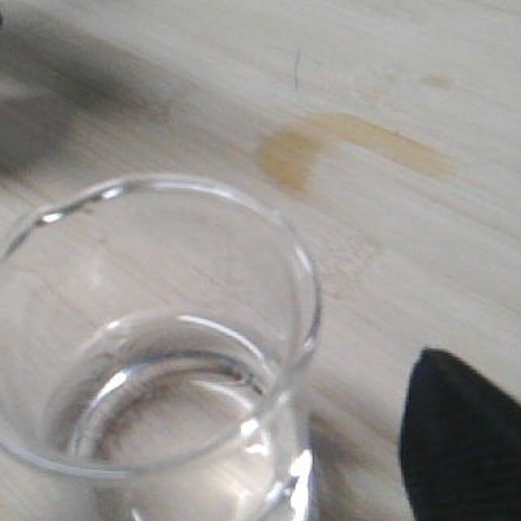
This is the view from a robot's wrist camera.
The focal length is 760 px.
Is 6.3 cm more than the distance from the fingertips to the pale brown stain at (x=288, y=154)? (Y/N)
N

